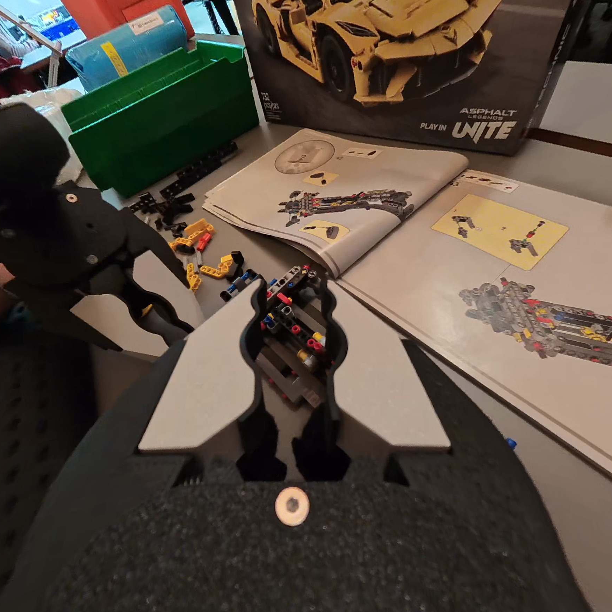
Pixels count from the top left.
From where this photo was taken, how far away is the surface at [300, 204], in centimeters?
~32.2 centimeters

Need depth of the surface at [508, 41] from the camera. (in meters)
~0.245 meters

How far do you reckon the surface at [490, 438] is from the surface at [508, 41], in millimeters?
~333 millimeters

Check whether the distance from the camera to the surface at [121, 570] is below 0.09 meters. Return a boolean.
True

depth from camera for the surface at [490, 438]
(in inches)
~2.6 inches

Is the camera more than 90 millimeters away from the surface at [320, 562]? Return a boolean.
False

